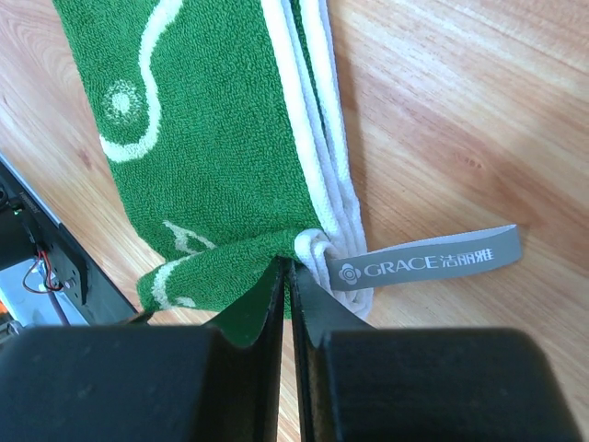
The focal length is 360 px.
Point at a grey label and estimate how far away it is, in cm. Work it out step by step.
Pixel: (458, 255)
Edge pixels: (330, 276), (520, 245)
Span in the image = sqrt((520 - 330)^2 + (276 - 245)^2) = 193 px
Real span ≈ 5.9 cm
Depth = focal length * real span / span in the image = 360 * 5.9 / 193 = 11.0 cm
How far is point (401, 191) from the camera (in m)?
0.12
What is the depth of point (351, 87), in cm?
11.4
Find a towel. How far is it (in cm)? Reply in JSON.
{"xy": [213, 96], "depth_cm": 13.4}
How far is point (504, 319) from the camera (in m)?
0.11
